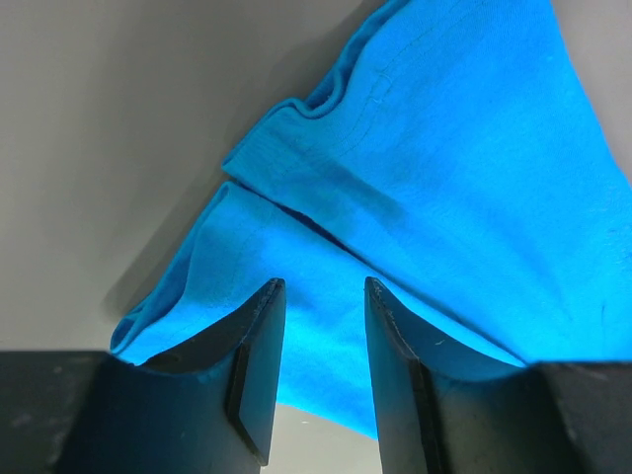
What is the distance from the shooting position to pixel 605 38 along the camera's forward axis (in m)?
0.156

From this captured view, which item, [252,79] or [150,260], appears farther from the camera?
[150,260]

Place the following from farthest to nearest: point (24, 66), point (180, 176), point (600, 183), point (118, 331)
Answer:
1. point (600, 183)
2. point (118, 331)
3. point (180, 176)
4. point (24, 66)

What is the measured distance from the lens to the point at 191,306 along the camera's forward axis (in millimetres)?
150

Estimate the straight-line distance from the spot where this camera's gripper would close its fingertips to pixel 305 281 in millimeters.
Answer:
25

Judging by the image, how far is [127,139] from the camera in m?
0.131

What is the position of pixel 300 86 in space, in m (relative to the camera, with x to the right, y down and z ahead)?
(-0.007, -0.054, 0.136)

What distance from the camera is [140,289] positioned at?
0.164 m

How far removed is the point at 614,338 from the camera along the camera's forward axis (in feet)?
0.917

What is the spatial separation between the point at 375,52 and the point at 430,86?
0.027 m

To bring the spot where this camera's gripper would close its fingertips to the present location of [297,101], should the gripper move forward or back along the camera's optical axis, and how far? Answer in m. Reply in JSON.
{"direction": "back", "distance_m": 0.023}

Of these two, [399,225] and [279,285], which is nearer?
[279,285]

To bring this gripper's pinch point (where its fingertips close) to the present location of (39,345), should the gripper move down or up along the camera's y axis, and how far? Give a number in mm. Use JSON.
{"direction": "down", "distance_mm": 27}

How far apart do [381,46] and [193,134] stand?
0.071 m

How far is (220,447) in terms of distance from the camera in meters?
0.067

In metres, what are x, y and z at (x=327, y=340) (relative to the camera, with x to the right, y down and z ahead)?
(0.003, 0.054, 0.203)

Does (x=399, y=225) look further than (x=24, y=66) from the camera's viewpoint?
Yes

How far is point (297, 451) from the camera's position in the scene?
26.0cm

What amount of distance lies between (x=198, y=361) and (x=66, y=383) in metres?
0.040

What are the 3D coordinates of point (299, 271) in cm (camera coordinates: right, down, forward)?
(-0.9, 1.4, 16.7)

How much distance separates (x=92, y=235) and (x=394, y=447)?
0.423ft

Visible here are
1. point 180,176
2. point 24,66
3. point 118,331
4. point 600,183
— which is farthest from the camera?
point 600,183

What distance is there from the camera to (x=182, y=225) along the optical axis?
0.501ft

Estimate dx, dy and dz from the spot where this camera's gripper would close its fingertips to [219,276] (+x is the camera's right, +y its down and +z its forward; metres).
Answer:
(-0.041, -0.004, 0.004)

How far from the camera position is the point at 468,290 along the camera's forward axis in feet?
0.685

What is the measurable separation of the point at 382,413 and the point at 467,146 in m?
0.113
